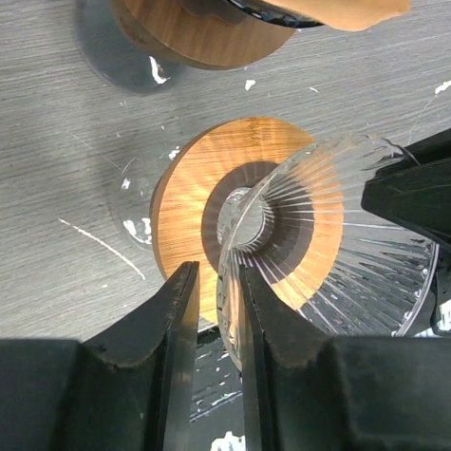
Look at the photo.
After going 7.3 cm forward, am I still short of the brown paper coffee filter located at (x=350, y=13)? no
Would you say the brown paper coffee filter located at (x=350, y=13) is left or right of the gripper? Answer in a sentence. The answer is right.
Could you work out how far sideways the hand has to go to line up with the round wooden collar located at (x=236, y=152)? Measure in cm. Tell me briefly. Just about 0.9 cm to the right.
